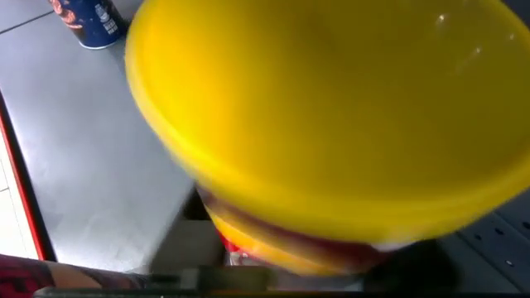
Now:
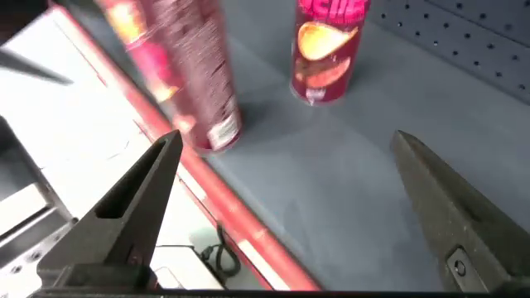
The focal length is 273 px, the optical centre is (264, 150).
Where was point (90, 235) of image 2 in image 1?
on the gripper
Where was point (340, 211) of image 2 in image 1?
out of view
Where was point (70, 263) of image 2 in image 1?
on the gripper
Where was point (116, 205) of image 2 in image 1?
on the gripper
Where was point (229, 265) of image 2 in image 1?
out of view
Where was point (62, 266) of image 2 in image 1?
on the gripper
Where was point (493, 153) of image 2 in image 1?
out of view
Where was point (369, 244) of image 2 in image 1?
out of view
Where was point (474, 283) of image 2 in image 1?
on the gripper
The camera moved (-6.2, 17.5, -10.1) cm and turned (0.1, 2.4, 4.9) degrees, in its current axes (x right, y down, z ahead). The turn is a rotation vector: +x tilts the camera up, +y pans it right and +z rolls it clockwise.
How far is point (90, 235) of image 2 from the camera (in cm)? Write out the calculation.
Match in image 1: it moves with the camera, so can't triangulate
Depth by eye ≈ 7.2 cm
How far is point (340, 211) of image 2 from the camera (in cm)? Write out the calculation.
Match in image 1: out of view, so can't triangulate
Depth by eye ≈ 24.5 cm
